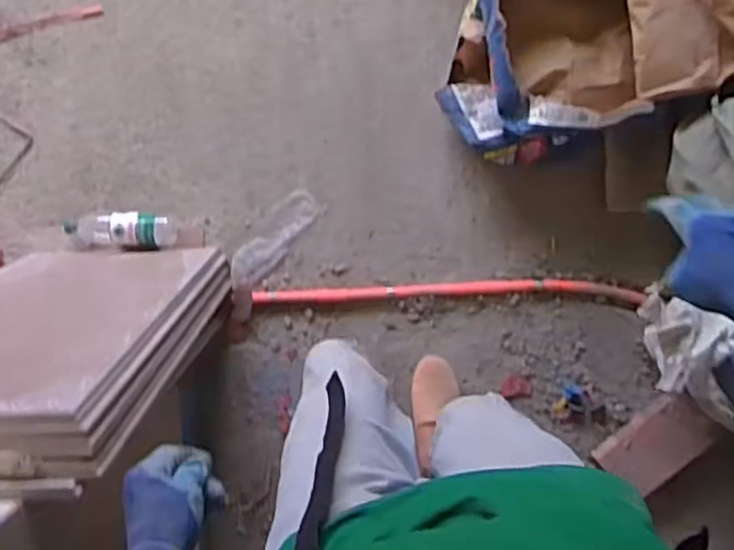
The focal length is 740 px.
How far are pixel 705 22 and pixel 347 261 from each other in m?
0.72

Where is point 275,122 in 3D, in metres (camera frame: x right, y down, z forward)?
(-0.177, -0.294, 1.432)

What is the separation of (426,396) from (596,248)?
41.6 cm

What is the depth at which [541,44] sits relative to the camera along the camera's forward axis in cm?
137.1

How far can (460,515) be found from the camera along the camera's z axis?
61.2 cm

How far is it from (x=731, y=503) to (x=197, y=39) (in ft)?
4.09

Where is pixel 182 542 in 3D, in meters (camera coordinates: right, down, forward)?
(-0.157, 0.228, 0.625)

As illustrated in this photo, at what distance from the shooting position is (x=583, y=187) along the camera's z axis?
4.517 ft

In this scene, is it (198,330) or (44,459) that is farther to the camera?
(198,330)

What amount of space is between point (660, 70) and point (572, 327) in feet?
1.57

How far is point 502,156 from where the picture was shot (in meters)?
1.33

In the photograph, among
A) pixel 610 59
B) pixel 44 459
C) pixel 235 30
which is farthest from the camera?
pixel 235 30

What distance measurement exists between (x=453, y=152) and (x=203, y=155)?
1.578 ft

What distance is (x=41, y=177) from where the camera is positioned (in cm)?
145.7

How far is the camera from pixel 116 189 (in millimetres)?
1452

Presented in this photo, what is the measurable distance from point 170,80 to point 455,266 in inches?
25.90

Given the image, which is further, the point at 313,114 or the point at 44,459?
the point at 313,114

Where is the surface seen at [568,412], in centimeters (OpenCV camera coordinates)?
(37.8, 26.0, 142.6)

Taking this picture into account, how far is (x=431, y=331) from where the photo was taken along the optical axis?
144.1 centimetres

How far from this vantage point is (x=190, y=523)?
639mm

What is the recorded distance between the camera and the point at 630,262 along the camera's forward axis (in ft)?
4.54

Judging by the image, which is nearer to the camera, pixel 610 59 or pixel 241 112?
pixel 610 59

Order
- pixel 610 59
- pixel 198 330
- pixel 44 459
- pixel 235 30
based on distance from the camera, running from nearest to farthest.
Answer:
pixel 44 459 < pixel 198 330 < pixel 610 59 < pixel 235 30
